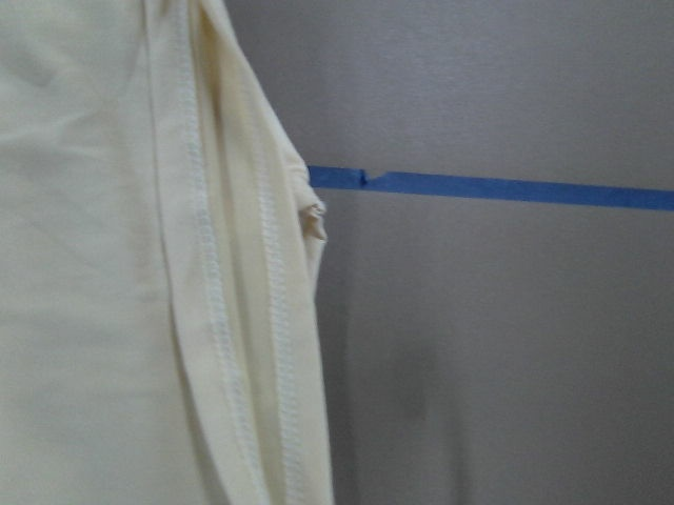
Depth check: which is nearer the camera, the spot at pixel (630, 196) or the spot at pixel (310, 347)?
spot at pixel (310, 347)
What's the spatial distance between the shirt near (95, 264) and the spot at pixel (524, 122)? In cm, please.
20.3
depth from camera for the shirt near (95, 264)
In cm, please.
19.6
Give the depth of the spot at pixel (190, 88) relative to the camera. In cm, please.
20.9
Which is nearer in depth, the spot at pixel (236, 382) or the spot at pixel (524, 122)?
spot at pixel (236, 382)
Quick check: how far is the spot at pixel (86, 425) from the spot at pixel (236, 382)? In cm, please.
5.8
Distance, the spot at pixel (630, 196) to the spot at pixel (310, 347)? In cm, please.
16.9
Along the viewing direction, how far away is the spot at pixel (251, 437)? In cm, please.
19.1
